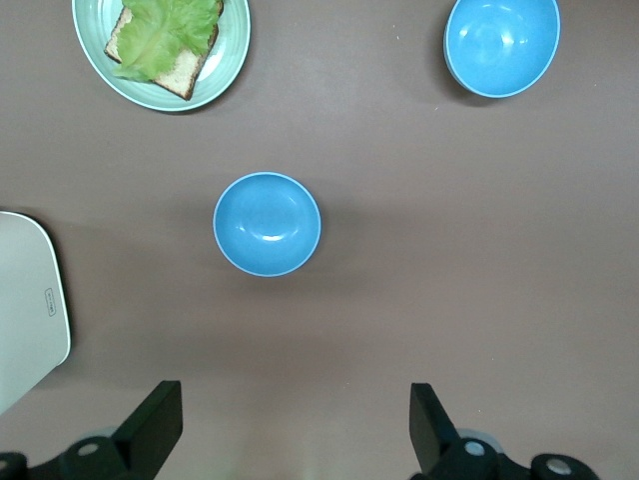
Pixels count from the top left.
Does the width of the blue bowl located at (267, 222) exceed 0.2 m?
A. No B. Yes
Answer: A
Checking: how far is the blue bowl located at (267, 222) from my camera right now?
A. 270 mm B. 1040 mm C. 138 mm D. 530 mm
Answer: D
